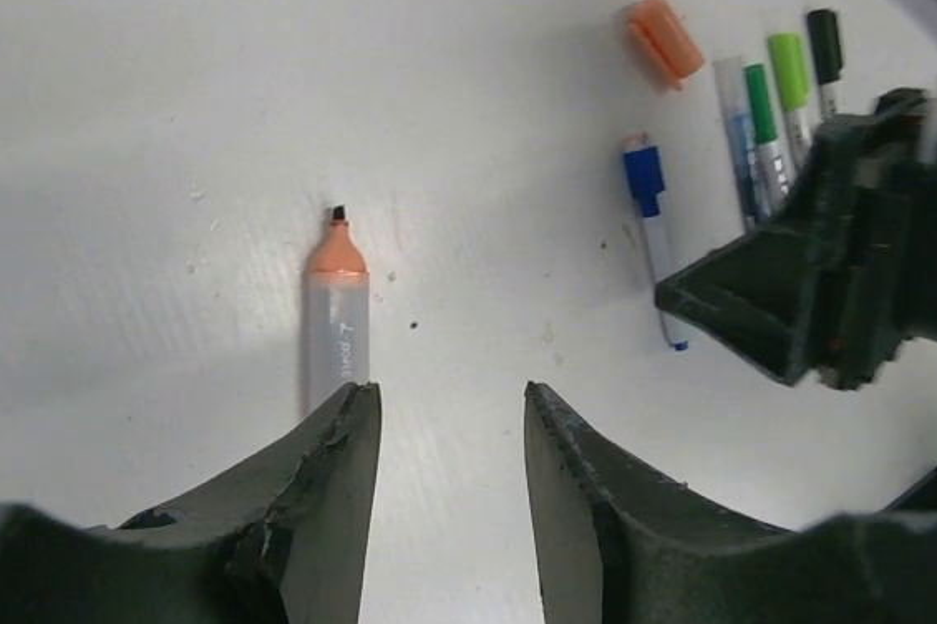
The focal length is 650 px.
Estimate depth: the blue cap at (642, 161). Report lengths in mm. 311 mm
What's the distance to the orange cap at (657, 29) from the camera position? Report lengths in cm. 30.4 cm
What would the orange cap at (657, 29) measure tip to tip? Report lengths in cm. 4.2 cm
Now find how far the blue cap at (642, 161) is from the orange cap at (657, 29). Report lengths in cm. 6.2 cm
